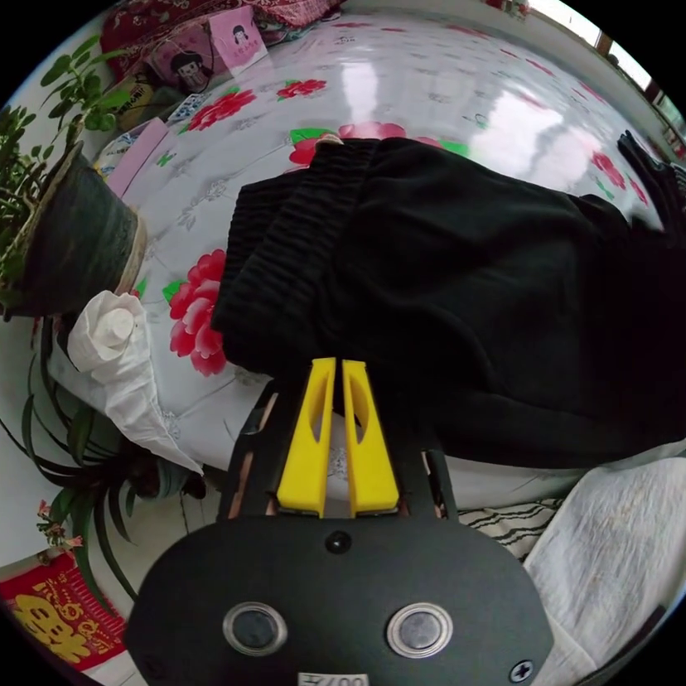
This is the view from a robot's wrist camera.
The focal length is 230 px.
Q1. Along the viewing direction, how far away is the spot at (x=192, y=490) (millimetres)? No need to be exact.
A1. 606 mm

Q2. Pick the farther one: the spot at (x=209, y=173) or the spot at (x=248, y=290).
A2. the spot at (x=209, y=173)

Q3. Please report the distance between the lens and the spot at (x=497, y=394). In millimetres, please. No need to be exact.
A3. 121 mm

Q4. How far from the camera would you say the spot at (x=364, y=479) is (millimetres)? No need to be exact.
A4. 63 mm

Q5. I need to know if the spot at (x=192, y=407) is closer than 70 mm to the camera.
A5. nope

Q6. What is the depth value of the spot at (x=197, y=373) (millimetres)? No need to be exact.
A6. 169 mm

